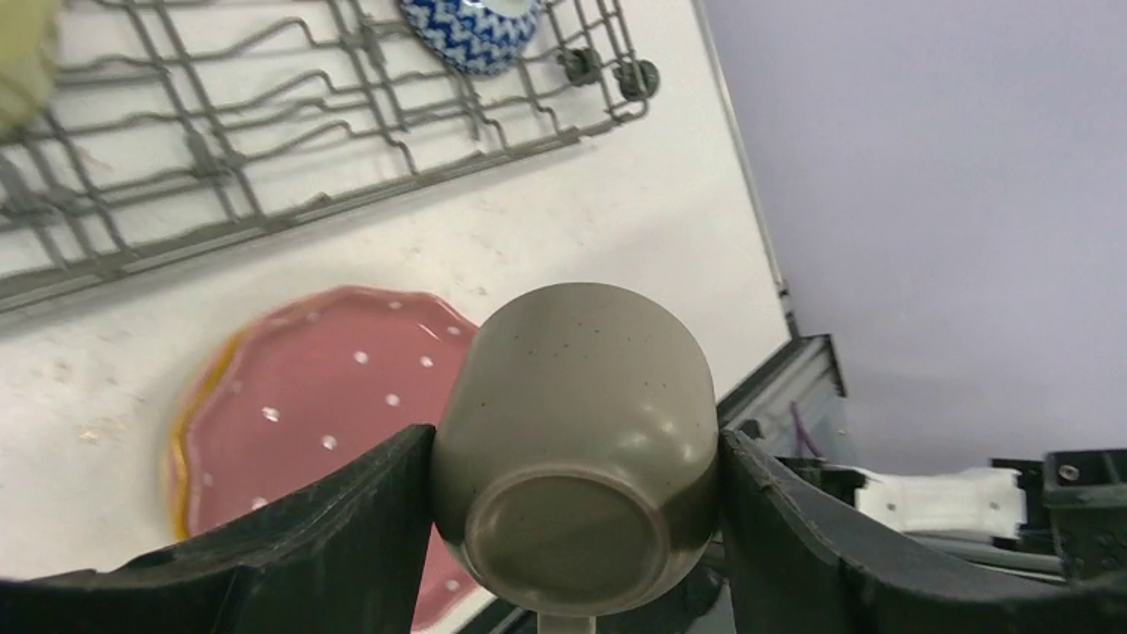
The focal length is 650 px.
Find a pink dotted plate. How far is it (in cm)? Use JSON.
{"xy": [336, 373], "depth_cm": 35.7}
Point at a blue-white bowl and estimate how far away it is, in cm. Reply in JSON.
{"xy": [485, 53], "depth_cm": 45.7}
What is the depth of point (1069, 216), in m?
0.625
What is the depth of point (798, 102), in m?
0.734
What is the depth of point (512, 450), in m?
0.114
